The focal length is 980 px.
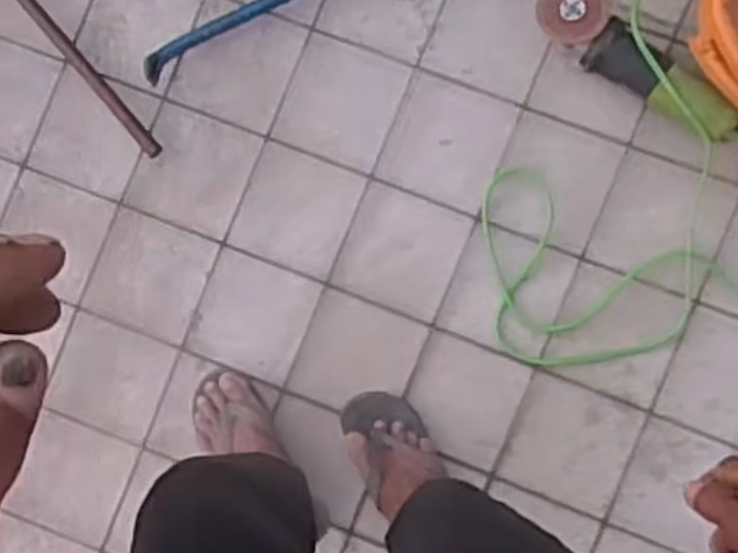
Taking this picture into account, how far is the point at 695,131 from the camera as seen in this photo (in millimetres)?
1303

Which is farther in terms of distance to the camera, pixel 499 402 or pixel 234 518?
pixel 499 402

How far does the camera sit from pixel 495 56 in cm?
133.9

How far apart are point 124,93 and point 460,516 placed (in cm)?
80.5

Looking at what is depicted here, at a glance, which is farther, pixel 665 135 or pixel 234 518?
pixel 665 135

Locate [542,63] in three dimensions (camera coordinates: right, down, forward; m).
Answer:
(0.226, -0.284, 1.324)

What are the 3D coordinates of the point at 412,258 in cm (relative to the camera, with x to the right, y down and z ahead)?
(5.6, -2.5, 134.7)

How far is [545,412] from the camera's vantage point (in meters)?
1.36

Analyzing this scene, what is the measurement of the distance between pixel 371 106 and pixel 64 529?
71.0 cm

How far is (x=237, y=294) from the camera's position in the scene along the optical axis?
52.72 inches

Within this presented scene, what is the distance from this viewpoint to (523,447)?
136.1 centimetres

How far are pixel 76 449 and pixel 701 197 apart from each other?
0.89 m

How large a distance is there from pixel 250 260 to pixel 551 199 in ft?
1.35

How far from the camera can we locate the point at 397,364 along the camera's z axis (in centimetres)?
134.9

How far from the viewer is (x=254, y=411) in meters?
1.25

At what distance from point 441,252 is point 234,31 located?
0.42 m

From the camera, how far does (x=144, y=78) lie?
4.309 feet

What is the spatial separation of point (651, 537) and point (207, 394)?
1.997 ft

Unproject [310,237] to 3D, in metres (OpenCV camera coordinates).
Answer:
(-0.083, -0.055, 1.344)

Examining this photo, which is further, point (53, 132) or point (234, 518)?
point (53, 132)

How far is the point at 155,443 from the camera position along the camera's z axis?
4.335 ft
